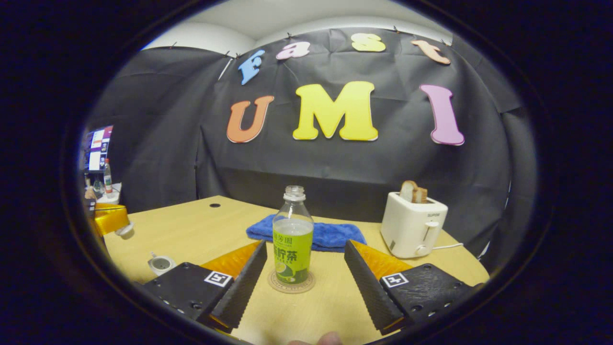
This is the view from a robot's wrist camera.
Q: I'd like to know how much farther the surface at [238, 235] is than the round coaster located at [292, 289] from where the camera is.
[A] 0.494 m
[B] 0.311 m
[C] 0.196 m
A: C
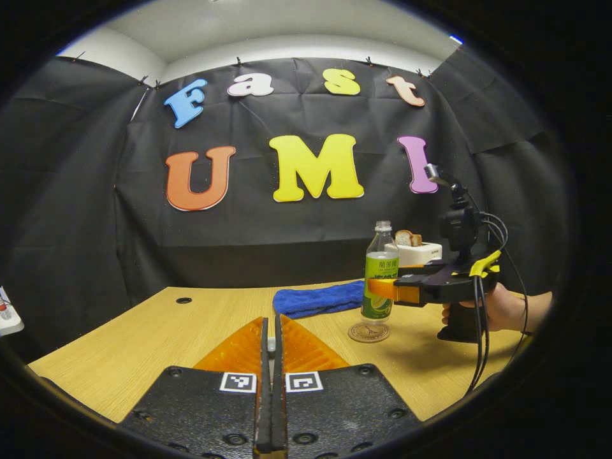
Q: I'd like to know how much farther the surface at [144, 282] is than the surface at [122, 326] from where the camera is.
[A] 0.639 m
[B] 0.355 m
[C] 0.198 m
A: B
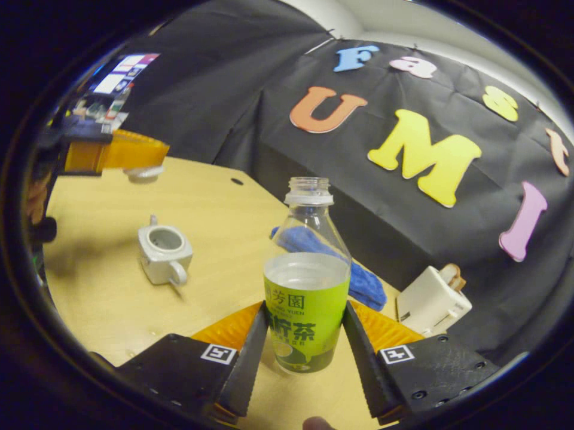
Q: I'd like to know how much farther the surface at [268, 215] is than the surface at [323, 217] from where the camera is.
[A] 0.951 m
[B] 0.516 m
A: B
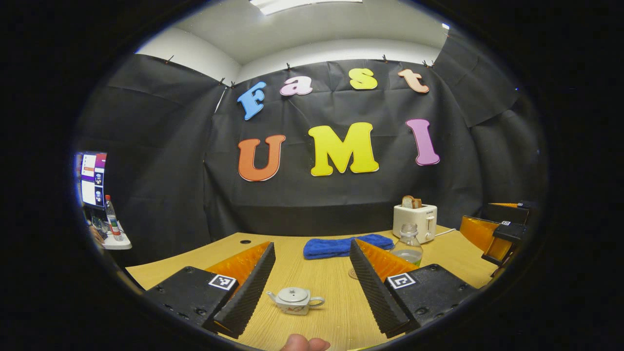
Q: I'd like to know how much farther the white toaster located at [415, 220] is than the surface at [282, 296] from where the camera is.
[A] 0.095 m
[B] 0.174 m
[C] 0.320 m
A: B
